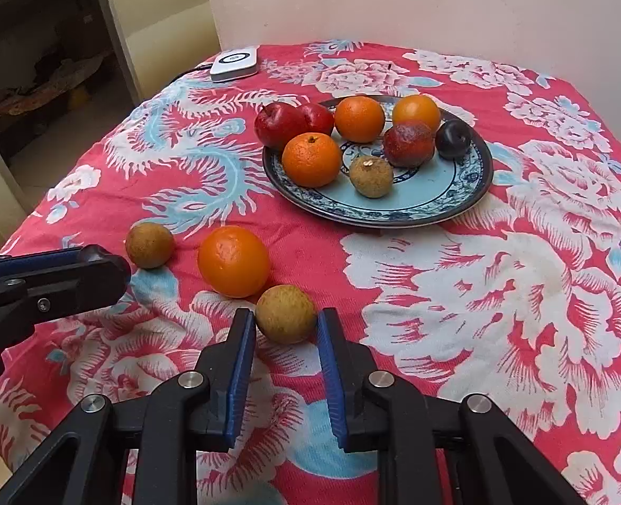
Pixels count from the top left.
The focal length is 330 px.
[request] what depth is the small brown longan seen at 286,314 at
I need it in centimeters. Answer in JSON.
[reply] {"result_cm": 11.8}
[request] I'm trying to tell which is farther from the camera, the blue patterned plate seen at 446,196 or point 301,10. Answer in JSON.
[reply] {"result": "point 301,10"}
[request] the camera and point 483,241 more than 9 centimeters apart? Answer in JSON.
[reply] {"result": true}
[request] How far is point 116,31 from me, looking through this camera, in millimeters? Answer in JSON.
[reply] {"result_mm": 991}
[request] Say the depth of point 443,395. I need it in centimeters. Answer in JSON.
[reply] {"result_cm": 11.0}
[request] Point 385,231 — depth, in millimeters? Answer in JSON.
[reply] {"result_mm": 166}
